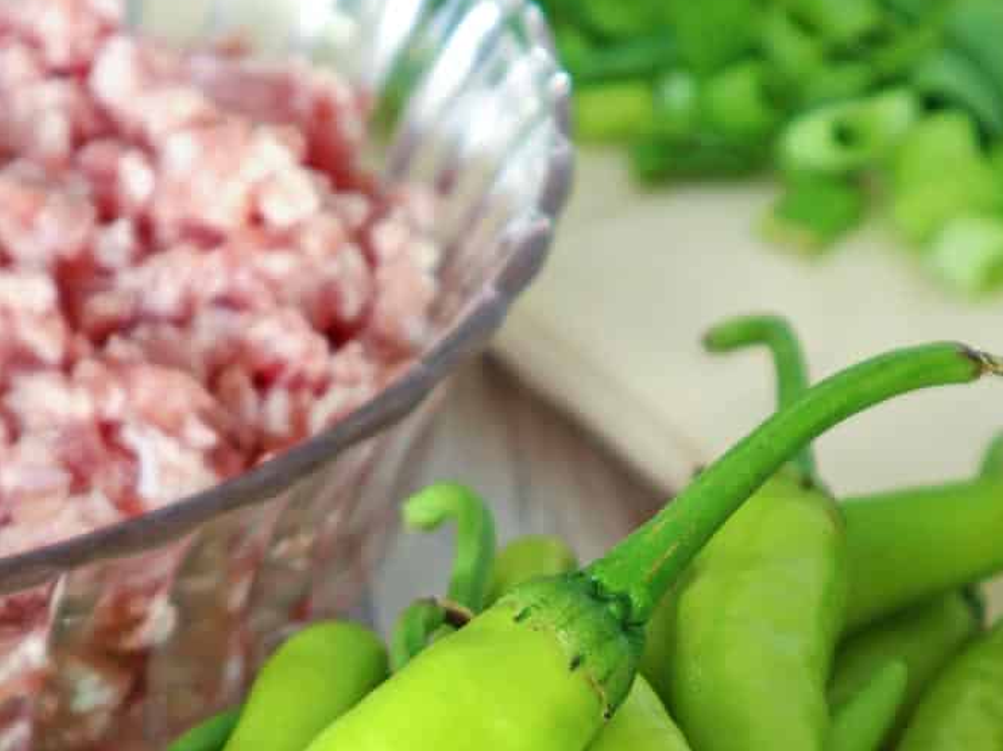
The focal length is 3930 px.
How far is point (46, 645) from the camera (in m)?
0.463
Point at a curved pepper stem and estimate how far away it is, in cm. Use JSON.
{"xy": [770, 457], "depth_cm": 38.5}
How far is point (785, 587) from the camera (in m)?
0.430
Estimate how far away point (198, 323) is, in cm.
49.1
